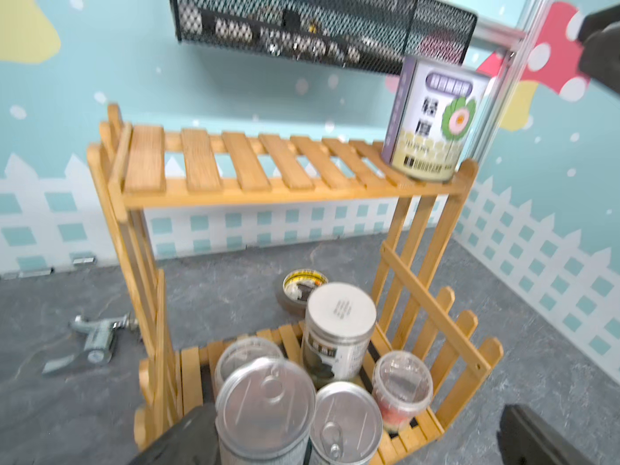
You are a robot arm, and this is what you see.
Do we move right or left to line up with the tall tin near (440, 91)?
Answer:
Right.
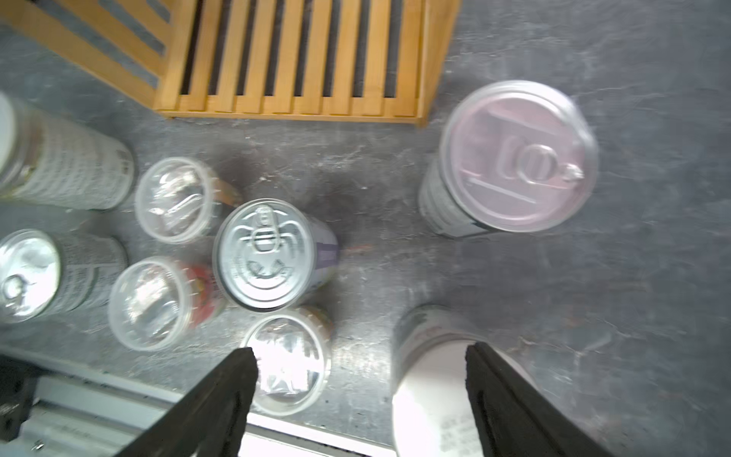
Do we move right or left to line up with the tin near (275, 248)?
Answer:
Left.
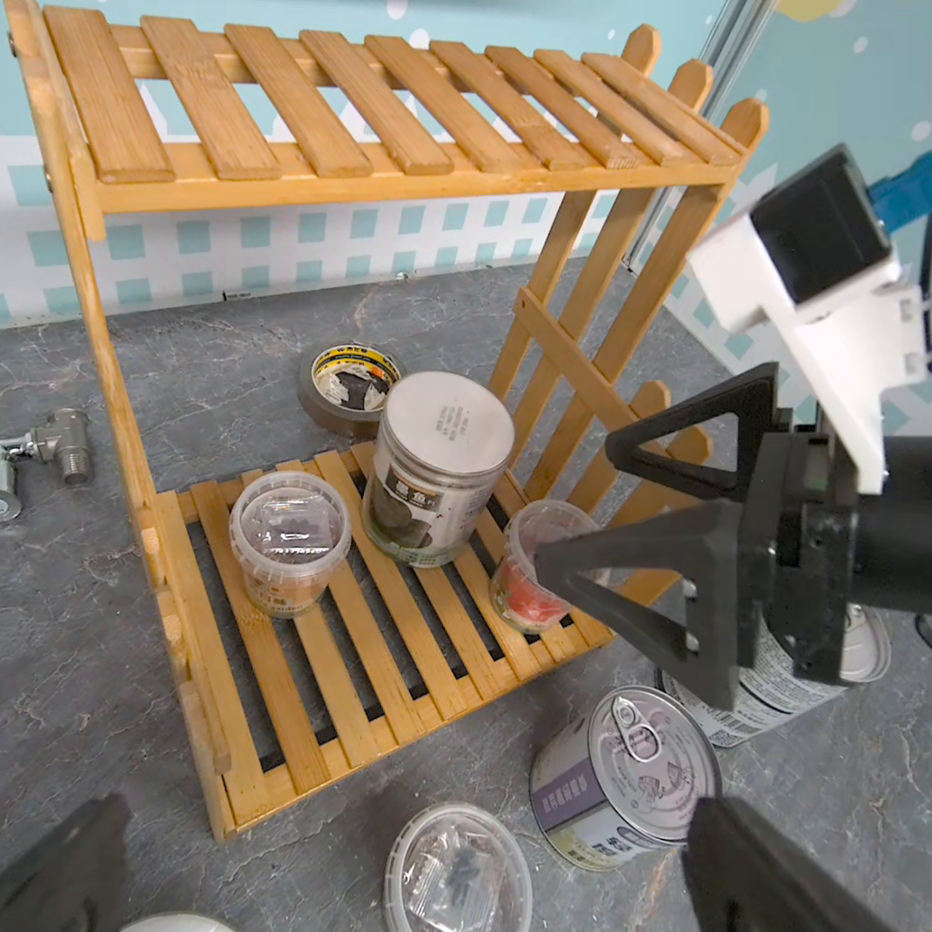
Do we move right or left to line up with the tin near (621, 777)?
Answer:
Right.
